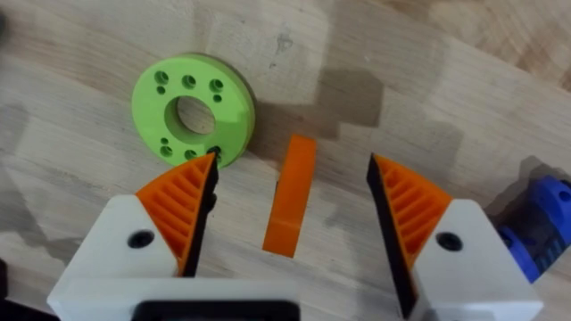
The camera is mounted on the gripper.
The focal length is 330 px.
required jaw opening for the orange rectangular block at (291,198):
2.0 cm
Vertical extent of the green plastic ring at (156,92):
2.3 cm
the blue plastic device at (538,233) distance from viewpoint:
23.8 cm
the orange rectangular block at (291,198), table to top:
8.9 cm
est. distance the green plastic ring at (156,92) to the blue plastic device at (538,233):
29.3 cm
